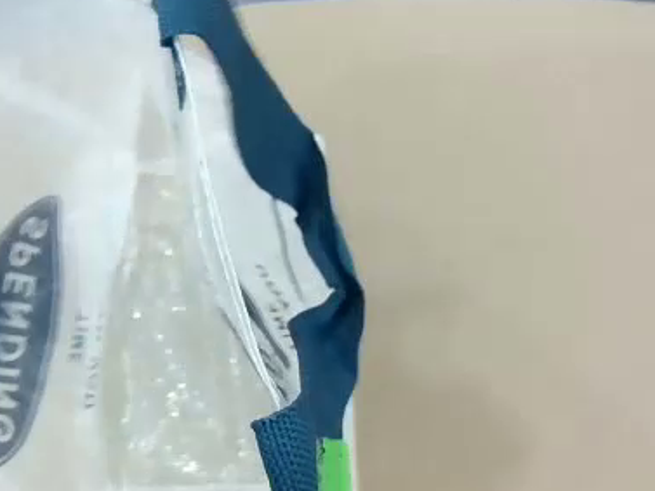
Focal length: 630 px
The camera is separated from the spot at (138, 479) by 35.2 centimetres.
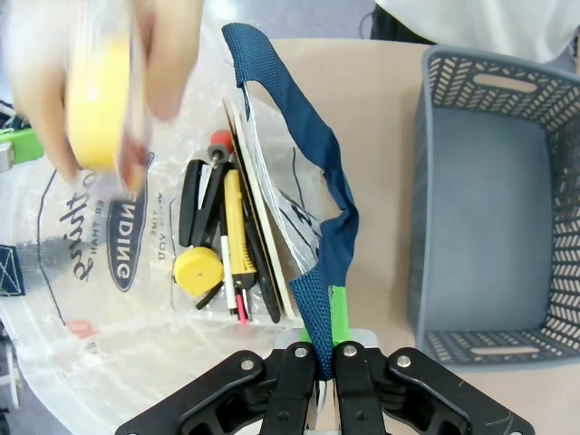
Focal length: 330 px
The camera is separated from the spot at (457, 248) by 36.8 centimetres.
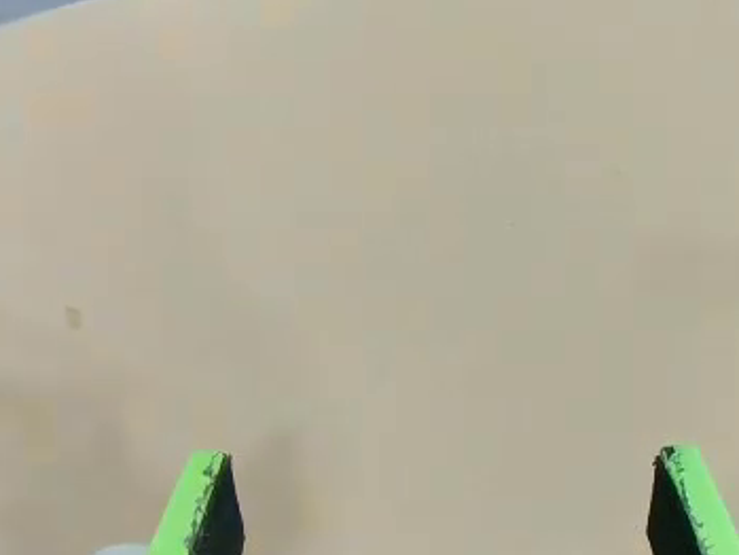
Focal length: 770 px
The camera is separated from the spot at (373, 424) by 43.2 centimetres.
